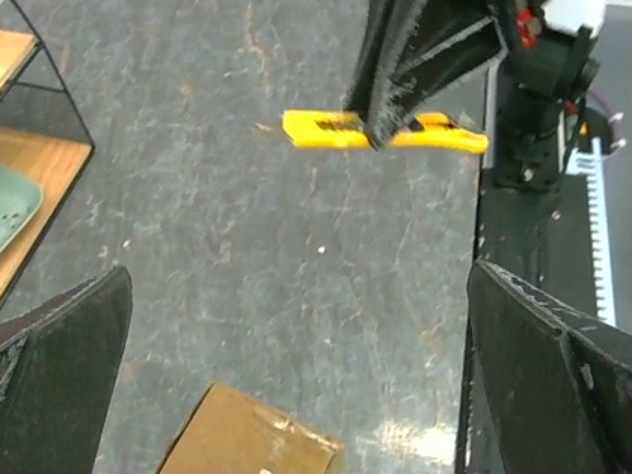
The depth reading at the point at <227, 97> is 728 mm.
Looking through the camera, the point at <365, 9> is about 814 mm away.
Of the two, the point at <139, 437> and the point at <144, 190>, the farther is the point at <144, 190>.
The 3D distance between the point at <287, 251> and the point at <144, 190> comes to 180 mm.
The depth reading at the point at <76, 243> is 616 mm.
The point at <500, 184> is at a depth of 645 mm.
